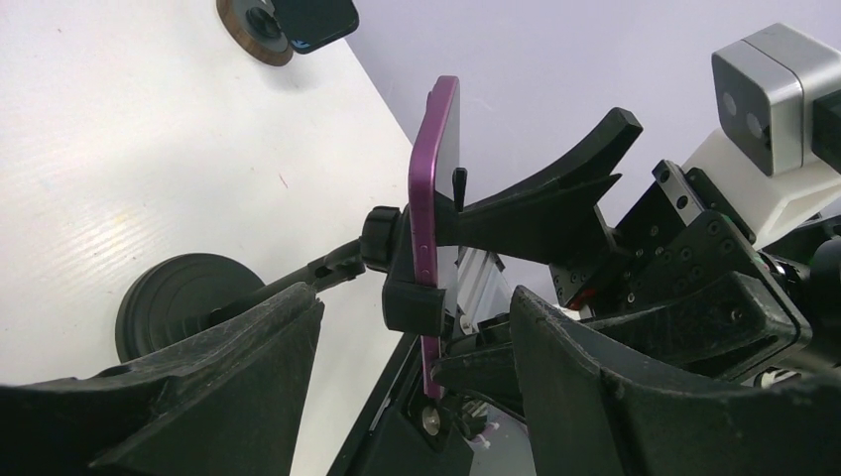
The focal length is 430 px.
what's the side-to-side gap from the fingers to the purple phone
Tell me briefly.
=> Around 0.007 meters right.
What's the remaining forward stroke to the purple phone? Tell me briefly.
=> 0.015 meters from the fingertips.
